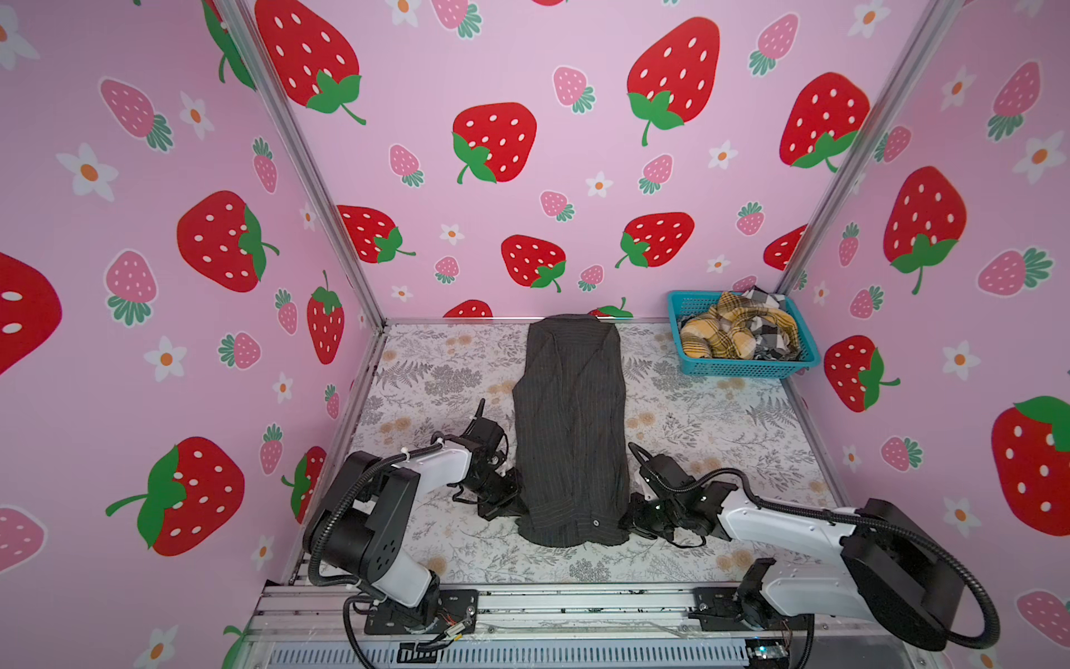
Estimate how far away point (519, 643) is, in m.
0.724
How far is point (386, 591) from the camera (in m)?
0.548
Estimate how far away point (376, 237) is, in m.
1.045
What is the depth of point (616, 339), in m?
1.157
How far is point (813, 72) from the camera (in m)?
0.783
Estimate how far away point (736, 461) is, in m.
0.949
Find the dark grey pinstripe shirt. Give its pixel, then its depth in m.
(567, 394), 1.055 m
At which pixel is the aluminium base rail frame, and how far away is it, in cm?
(290, 625), 74.0 cm
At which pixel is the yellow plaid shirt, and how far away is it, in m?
(755, 322), 1.075 m
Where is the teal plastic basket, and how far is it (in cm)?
(807, 358), 104.2 cm
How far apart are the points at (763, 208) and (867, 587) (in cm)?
85.5
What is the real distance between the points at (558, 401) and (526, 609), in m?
0.460
